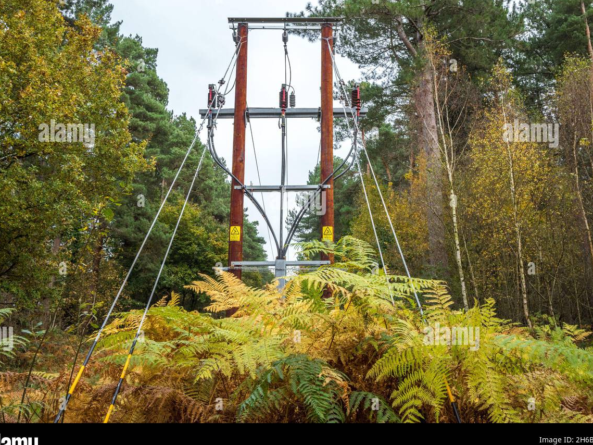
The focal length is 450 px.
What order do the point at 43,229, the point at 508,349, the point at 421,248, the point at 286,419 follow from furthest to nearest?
the point at 421,248 > the point at 43,229 > the point at 508,349 > the point at 286,419

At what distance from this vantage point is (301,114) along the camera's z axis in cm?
830

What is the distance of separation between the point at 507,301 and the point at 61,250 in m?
11.7

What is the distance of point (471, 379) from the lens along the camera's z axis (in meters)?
1.53

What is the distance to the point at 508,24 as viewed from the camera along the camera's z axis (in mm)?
16373

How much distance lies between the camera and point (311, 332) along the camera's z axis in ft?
5.68

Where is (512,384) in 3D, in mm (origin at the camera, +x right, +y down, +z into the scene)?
(781, 586, 1617)

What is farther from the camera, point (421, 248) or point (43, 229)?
point (421, 248)

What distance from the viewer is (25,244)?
9.33 meters

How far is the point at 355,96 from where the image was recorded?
840cm

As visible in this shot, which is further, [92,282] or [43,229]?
[92,282]

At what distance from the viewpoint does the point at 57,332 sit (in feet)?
34.0

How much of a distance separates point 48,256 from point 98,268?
761 centimetres

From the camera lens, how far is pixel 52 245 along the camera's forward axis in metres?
14.0

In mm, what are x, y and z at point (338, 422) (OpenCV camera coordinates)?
(128, 608, 1360)

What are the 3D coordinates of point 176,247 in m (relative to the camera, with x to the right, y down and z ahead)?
(-6.64, 1.37, 24.93)

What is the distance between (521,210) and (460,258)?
78.2 inches

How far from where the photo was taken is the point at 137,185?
23.3 metres

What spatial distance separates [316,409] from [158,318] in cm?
111

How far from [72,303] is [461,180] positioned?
11.8 m

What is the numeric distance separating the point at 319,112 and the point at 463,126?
8062 mm

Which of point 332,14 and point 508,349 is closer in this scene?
point 508,349
